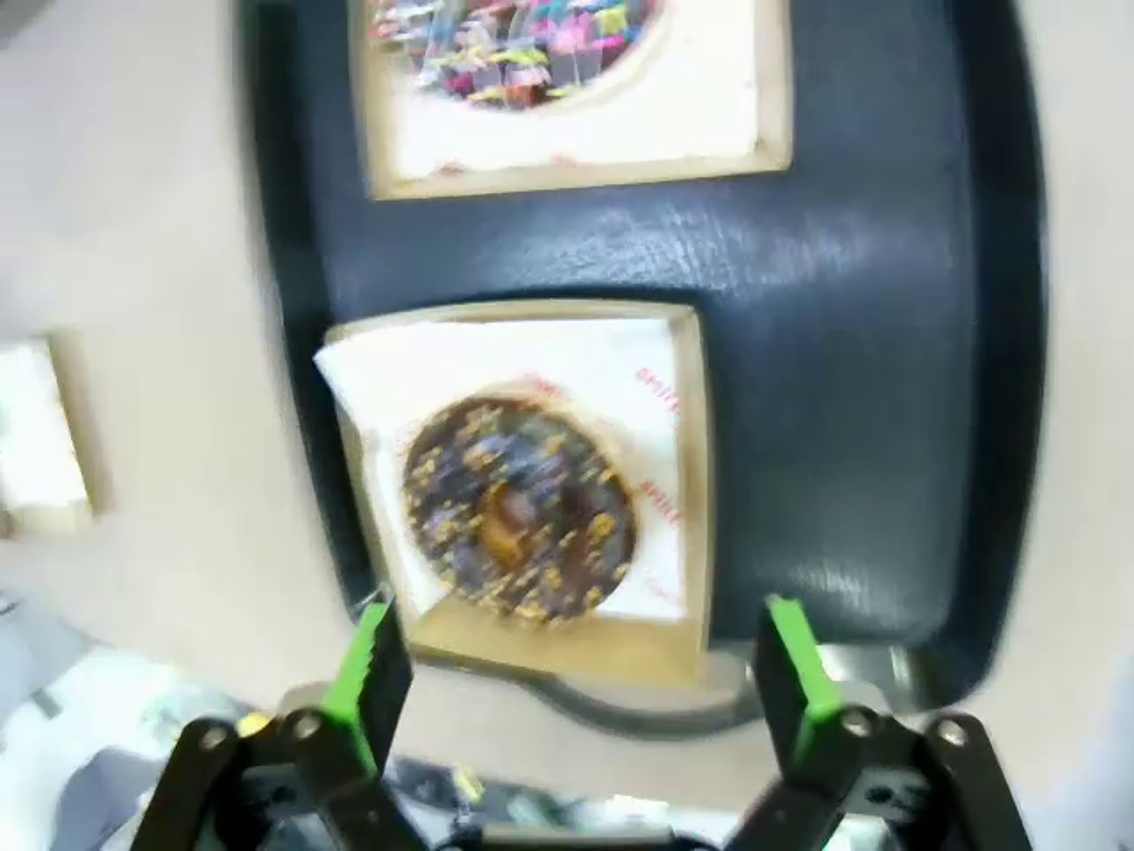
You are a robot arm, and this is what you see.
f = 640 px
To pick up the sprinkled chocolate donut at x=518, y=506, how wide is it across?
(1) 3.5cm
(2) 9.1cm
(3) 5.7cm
(2)
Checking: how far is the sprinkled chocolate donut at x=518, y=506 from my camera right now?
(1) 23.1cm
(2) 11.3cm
(1)
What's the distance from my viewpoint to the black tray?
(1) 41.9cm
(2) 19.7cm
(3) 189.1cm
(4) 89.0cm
(2)
